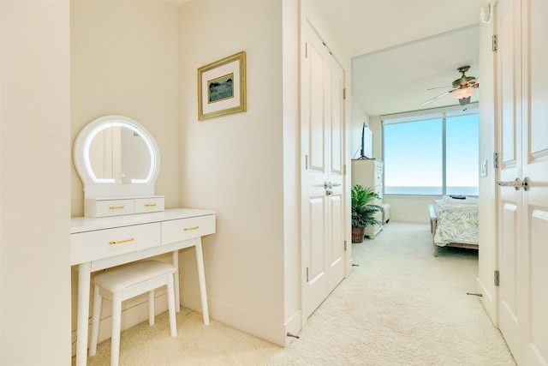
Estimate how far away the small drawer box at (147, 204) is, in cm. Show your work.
Edge pixels: (134, 205), (164, 203)
Actual size ≈ 20.5 cm
Apparent size = √((164 - 134)² + (205 - 203)²) = 30 px
Focal length ≈ 250 px
Distance = focal length × actual size / apparent size = 250 × 20.5 / 30 = 170.8 cm
